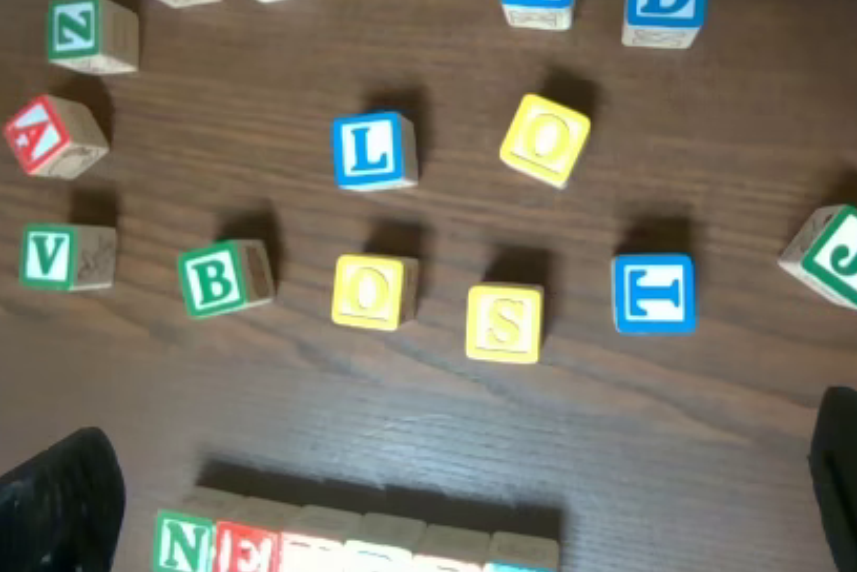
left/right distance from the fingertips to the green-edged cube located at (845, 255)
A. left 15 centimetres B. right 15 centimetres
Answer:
B
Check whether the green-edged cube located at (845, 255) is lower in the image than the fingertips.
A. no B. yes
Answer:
A
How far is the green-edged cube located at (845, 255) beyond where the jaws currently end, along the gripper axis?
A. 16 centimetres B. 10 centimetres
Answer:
A
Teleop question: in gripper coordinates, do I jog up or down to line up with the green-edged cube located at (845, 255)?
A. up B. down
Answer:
B
